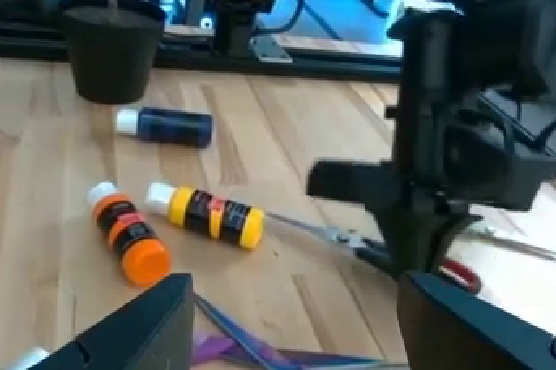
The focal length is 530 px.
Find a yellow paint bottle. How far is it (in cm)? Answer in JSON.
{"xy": [208, 215], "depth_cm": 43.4}
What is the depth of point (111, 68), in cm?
57.6
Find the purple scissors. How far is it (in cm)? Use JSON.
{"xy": [240, 349], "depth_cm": 35.5}
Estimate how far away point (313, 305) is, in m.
0.407
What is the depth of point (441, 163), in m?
0.349
